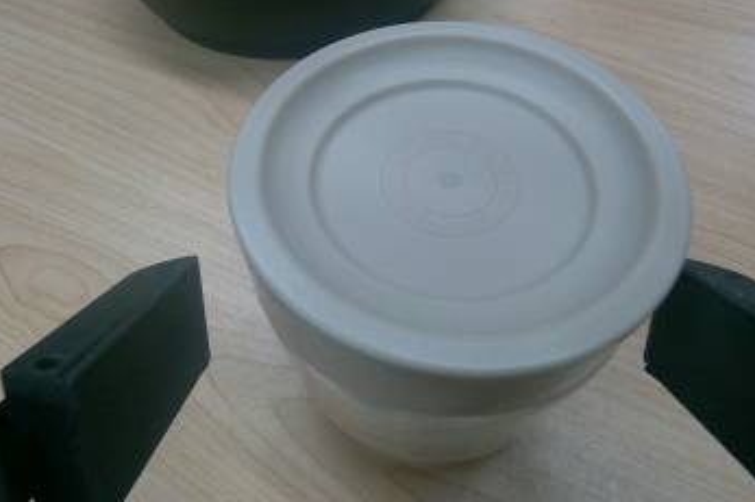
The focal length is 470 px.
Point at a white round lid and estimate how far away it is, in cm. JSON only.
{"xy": [460, 187], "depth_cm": 8.7}
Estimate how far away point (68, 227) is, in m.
0.184
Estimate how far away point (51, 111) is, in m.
0.220
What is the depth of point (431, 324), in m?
0.067
